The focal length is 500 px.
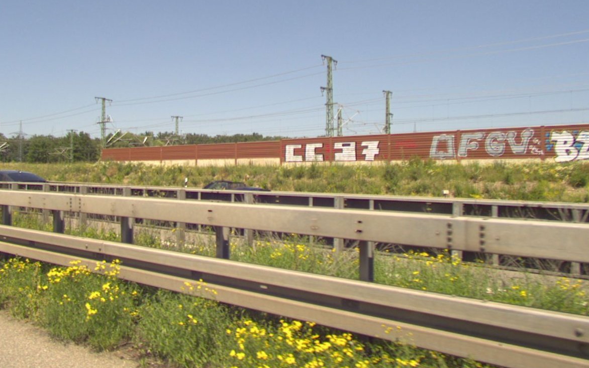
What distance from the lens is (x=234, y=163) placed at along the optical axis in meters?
47.5

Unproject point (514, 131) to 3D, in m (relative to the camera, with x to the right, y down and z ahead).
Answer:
(14.13, -3.36, 35.21)

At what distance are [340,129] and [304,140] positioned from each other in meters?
20.6

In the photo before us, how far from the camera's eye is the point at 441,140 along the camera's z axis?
37.7 meters

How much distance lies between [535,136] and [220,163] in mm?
26383

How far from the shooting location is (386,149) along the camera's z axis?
131ft

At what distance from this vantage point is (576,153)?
3350 cm

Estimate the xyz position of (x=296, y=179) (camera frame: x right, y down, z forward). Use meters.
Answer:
(0.08, -0.32, 41.04)

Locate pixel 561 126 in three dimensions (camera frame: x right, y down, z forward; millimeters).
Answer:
(16315, -3517, 33869)

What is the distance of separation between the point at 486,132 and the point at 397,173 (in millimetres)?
6305

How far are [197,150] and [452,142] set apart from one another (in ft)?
80.1

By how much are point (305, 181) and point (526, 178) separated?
49.7 feet

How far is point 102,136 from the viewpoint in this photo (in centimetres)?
7493

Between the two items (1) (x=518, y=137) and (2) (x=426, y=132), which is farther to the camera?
(2) (x=426, y=132)

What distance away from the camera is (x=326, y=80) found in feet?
174

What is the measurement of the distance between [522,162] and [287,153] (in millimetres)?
18207

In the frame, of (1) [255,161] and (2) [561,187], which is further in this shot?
(1) [255,161]

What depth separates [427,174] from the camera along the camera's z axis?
118 ft

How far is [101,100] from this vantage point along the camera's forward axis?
7461 cm

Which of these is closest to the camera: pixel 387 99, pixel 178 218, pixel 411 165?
pixel 178 218

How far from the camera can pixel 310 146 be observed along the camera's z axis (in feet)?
143

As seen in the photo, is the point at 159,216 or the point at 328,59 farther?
the point at 328,59

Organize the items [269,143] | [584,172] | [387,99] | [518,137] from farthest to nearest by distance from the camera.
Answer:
1. [387,99]
2. [269,143]
3. [518,137]
4. [584,172]
